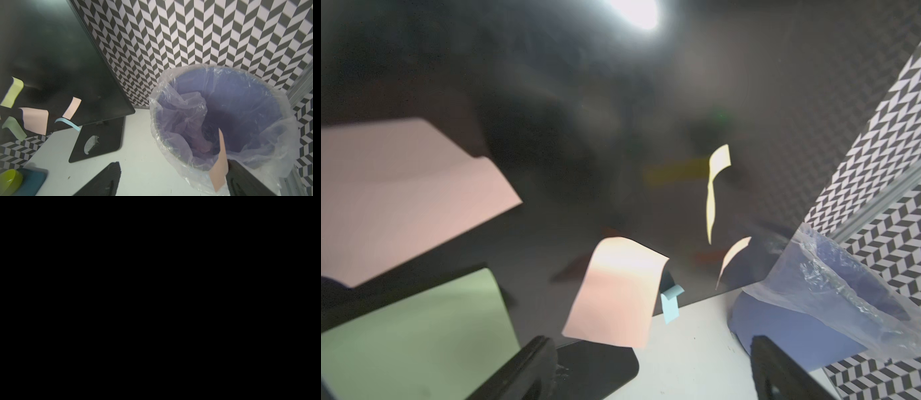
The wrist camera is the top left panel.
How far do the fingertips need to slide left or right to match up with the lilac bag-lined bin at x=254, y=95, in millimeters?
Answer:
Best guess: 203 millimeters to the right.
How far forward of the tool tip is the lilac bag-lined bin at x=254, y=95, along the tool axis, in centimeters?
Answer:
16.9 centimeters along the approach axis.
